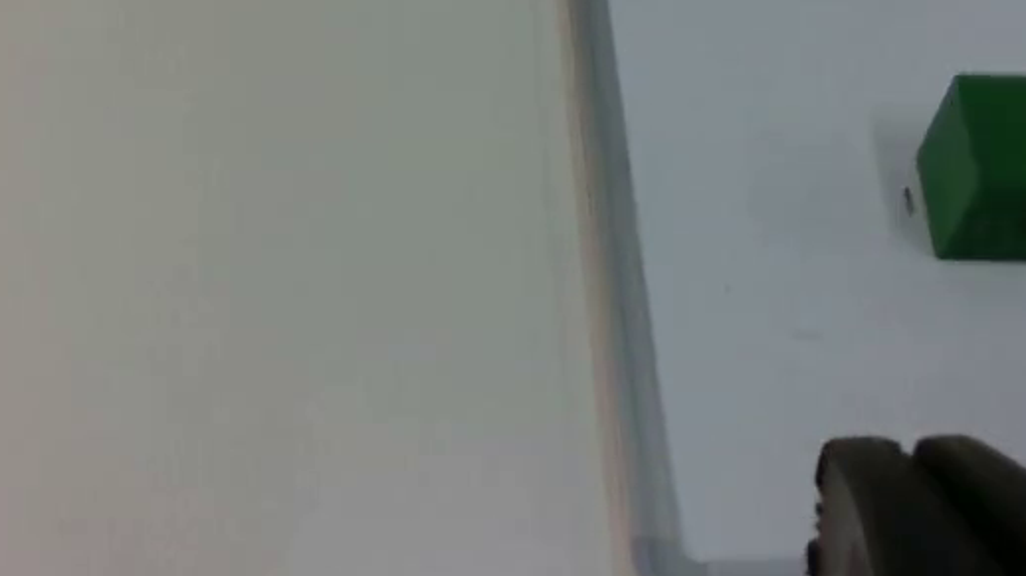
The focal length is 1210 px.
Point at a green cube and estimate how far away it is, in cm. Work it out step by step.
Pixel: (985, 155)
Endpoints: (985, 76), (985, 258)
Size in the image = 258 - 76 = 182 px
True size: about 6.8 cm
Distance from the camera = focal length * true size / size in the image = 1210 * 6.8 / 182 = 45.2 cm
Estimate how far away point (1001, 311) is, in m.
0.453
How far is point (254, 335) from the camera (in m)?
0.456
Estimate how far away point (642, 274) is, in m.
0.468
